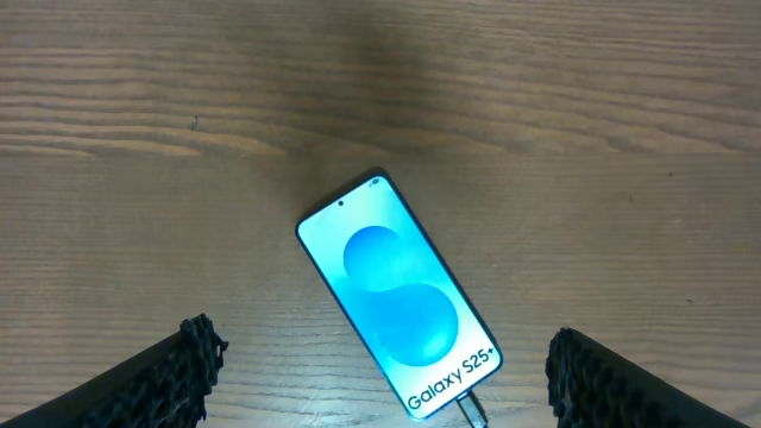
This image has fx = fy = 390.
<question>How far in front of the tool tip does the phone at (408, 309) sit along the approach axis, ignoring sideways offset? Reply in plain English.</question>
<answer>I'd say 0.134m.</answer>
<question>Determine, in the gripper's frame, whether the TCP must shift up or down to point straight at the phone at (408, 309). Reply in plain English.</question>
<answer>You'd move down.</answer>
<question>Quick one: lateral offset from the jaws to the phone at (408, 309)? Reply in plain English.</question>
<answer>Best guess: 0.017m right.</answer>
